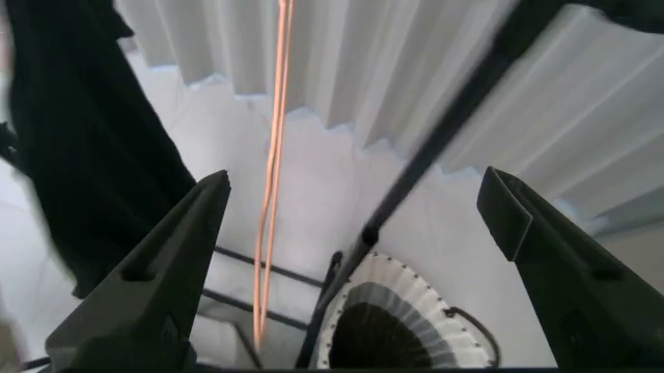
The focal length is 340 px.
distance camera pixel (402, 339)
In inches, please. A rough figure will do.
38
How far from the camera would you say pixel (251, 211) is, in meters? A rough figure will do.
1.20
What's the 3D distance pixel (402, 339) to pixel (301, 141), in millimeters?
803
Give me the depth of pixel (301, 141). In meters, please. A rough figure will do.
1.35
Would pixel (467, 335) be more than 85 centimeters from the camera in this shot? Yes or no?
No.
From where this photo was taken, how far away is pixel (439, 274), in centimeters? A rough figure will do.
119
